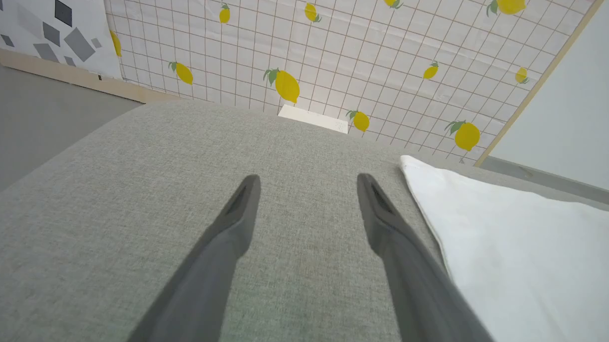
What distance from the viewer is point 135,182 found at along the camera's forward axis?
18.0 centimetres

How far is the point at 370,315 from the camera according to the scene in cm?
13.6

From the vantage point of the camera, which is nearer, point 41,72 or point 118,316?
point 118,316

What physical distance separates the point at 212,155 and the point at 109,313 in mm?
138

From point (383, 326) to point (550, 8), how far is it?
841mm

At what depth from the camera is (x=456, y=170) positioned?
0.297 metres

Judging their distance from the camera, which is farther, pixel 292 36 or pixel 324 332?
pixel 292 36

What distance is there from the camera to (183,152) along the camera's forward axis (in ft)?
0.719

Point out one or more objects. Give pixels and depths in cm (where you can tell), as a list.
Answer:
- pale wooden strip (79, 79): 87.0 cm
- small flat white rectangular block (313, 118)

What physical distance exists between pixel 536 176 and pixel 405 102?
80.1cm

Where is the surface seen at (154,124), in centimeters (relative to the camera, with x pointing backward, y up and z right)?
(-25.0, 4.9, -15.7)

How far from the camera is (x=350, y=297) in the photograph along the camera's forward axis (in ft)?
0.464

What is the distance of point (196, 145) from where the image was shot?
0.755 feet

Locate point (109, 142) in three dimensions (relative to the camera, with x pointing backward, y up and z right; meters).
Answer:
(-0.215, 0.026, -0.179)

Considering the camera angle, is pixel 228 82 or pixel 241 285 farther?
pixel 228 82

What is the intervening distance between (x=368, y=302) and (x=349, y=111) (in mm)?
710

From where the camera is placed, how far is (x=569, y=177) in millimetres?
1019

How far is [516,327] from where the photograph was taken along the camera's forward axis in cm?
14.1
